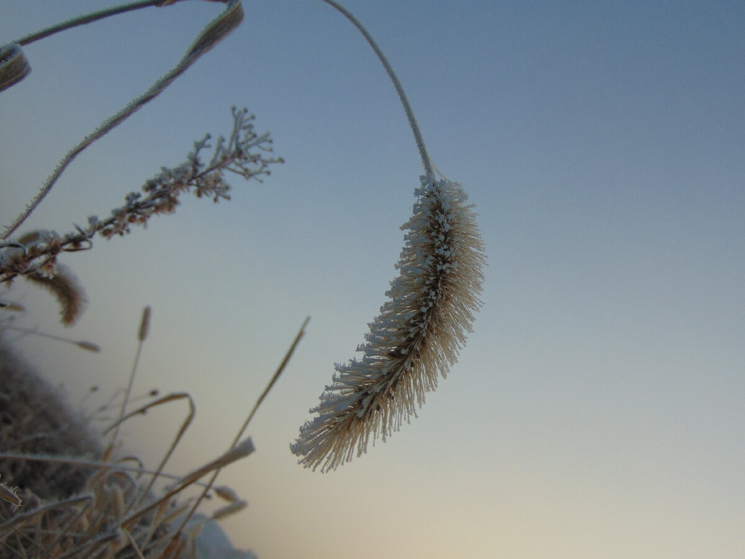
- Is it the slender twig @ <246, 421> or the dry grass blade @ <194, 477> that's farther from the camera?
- the slender twig
